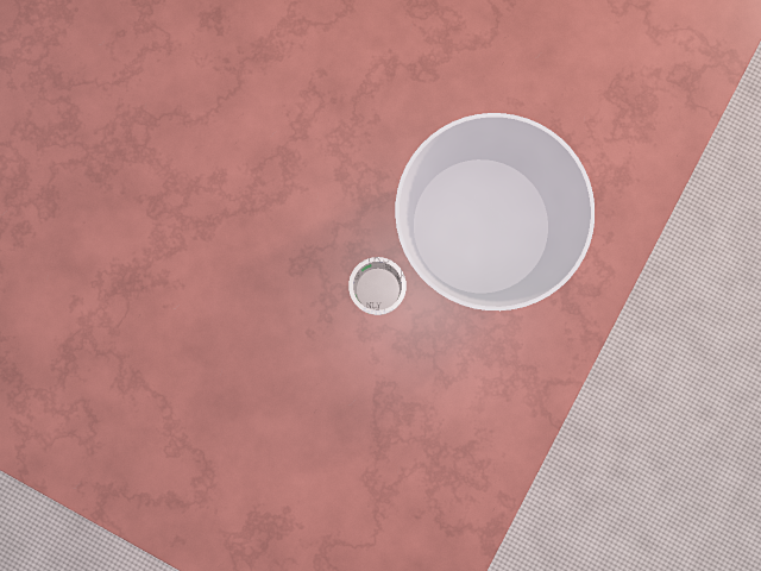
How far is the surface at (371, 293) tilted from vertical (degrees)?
90 deg.
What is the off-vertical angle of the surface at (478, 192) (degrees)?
90 deg.
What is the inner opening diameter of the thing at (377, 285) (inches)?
1.7 inches.
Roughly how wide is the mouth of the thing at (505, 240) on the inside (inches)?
6.4 inches.
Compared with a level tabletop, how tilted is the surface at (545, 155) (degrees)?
80 deg.
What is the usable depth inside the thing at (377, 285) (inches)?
2.4 inches.
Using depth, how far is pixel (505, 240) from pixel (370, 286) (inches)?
5.5 inches.
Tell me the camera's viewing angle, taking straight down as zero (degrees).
4 deg.
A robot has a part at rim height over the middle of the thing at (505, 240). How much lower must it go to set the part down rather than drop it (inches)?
3.3 inches.
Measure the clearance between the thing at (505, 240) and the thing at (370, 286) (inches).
0.4 inches.
